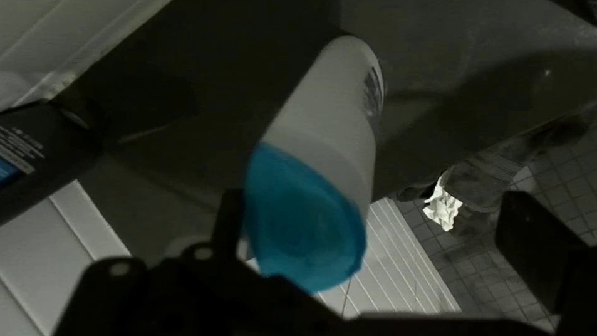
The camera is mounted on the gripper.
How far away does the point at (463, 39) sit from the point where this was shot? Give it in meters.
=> 0.308 meters.
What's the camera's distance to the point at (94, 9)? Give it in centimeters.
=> 28.9 centimeters.
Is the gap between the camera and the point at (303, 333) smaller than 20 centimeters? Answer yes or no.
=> Yes.
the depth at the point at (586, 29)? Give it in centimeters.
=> 28.8 centimeters.
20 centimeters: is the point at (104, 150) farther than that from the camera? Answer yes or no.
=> Yes.
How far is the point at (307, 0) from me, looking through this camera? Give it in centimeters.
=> 32.7 centimeters.
